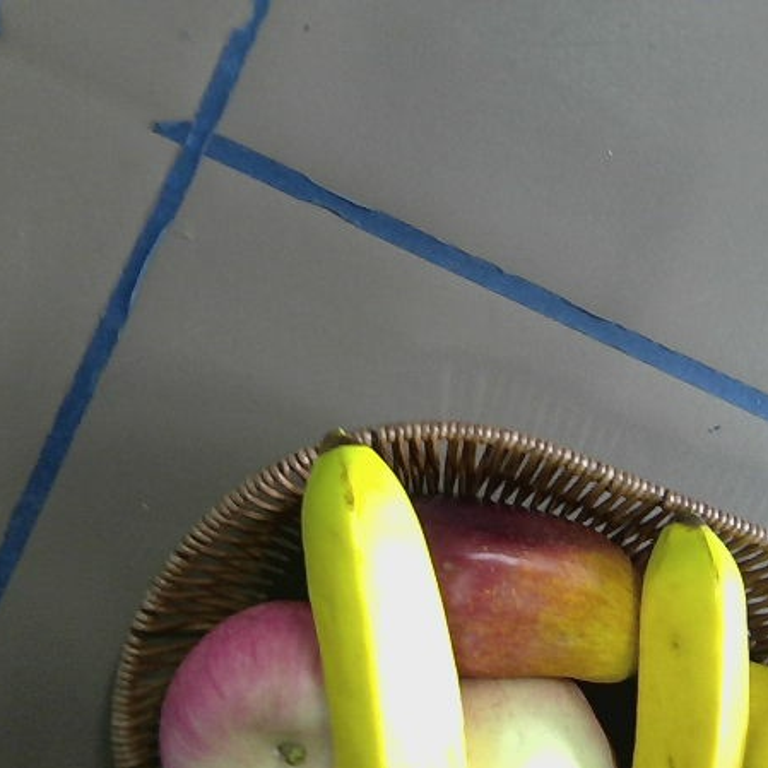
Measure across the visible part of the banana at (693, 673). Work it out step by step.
Actual span ≈ 3.4 cm
Edge pixels: (638, 668), (747, 678)
Span in pixels = √((747 − 638)² + (678 − 668)²) = 109 px
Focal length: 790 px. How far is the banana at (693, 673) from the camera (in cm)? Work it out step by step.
Distance = focal length × actual span / span in pixels = 790 × 3.4 / 109 = 24.6 cm
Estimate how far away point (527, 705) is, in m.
0.27
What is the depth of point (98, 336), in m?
0.32
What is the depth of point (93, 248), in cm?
31.6
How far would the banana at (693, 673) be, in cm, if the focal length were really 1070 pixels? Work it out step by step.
Distance = focal length × actual span / span in pixels = 1070 × 3.4 / 109 = 33.4 cm
